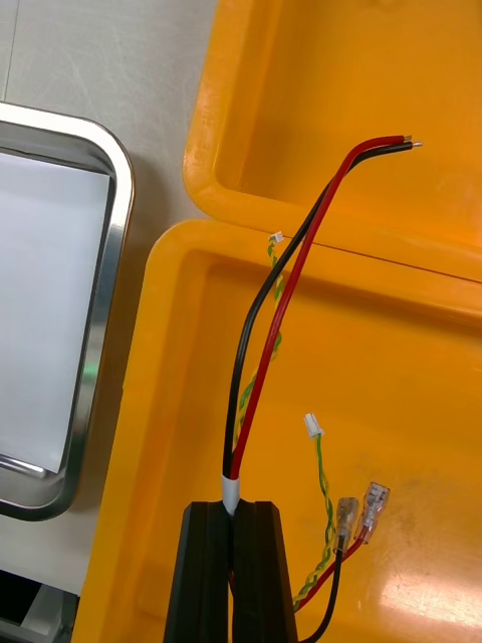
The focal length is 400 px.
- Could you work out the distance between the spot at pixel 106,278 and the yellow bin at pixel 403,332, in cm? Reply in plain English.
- ~18.4 cm
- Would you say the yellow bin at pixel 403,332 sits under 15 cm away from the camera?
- no
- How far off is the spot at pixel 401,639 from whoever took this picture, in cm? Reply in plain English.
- It's 27.2 cm away.
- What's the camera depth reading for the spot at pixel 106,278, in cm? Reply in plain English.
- The spot at pixel 106,278 sits about 23.4 cm away.
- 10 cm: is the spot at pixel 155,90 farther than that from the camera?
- yes
